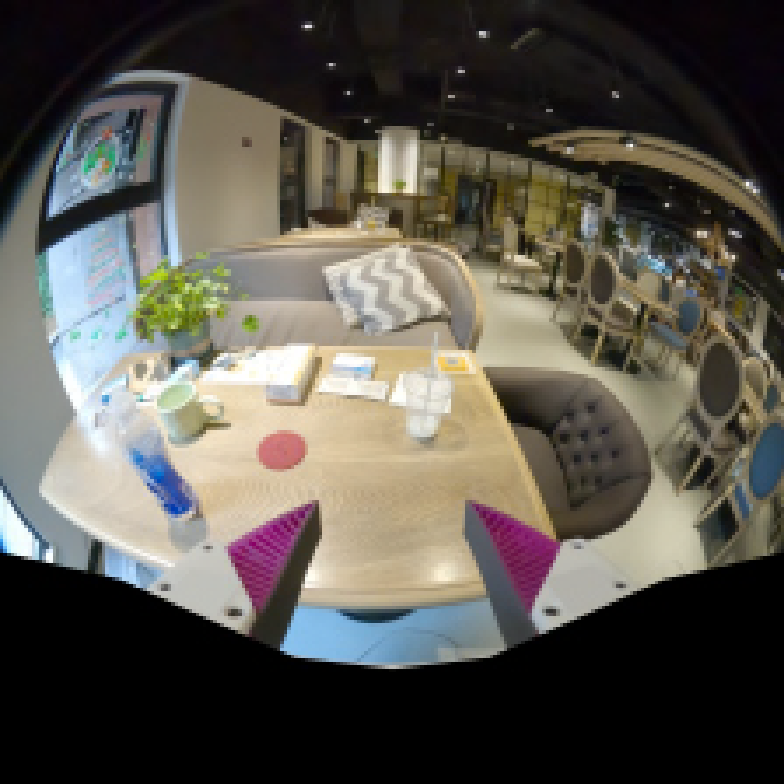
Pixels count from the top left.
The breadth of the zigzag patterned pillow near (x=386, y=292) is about 0.387m.
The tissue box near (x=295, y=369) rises 0.054m from the table.
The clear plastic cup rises 0.111m from the table.
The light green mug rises 0.080m from the table.
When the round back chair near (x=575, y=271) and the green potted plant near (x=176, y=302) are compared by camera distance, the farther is the round back chair.
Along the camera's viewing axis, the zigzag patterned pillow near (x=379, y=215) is 3.530m out.
